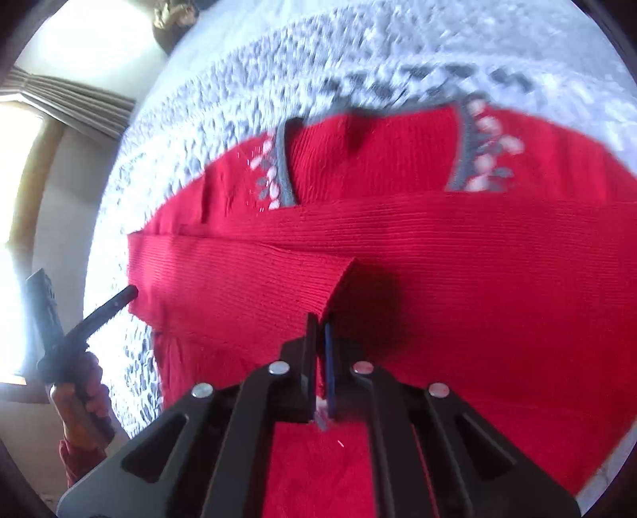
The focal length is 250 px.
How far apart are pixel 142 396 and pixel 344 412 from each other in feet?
1.140

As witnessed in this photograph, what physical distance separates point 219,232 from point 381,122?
162 mm

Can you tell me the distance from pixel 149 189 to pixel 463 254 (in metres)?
0.418

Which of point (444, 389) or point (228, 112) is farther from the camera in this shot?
point (228, 112)

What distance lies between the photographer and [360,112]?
156 millimetres

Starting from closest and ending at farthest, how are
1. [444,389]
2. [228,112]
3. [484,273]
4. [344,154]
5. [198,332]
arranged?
[444,389], [484,273], [344,154], [198,332], [228,112]

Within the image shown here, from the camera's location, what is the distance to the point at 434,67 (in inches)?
5.20

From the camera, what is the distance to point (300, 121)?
183 mm

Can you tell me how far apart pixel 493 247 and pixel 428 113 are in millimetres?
99

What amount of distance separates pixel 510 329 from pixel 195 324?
0.762 feet

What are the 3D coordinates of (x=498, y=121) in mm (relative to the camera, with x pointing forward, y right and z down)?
(107, 117, -91)

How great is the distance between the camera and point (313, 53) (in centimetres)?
19.7

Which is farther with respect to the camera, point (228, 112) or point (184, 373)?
point (228, 112)

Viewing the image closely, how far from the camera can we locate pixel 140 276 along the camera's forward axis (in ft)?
0.843

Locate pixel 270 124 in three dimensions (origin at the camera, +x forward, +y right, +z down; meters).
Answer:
(0.208, -0.046, -0.133)

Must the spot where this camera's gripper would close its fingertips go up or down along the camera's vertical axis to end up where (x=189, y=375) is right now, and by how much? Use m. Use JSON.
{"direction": "down", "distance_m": 0.073}

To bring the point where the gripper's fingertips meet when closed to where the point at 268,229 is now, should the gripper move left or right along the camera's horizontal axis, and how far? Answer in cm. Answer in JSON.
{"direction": "left", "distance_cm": 3.8}

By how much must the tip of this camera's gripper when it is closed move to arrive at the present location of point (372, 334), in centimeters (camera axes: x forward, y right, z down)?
(0.3, 2.9, 0.4)

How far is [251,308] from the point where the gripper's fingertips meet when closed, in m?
0.058

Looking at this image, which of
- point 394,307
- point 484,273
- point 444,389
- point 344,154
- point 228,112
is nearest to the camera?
point 444,389

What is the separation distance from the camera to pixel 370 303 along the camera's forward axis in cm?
13.4

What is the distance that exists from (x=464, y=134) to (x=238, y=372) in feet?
0.765

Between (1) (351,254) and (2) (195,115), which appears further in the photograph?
(2) (195,115)

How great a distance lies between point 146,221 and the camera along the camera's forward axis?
300mm

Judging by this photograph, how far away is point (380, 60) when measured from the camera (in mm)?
157

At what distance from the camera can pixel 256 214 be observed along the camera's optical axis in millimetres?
188

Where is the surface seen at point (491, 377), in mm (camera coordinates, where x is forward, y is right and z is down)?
(97, 93, 62)
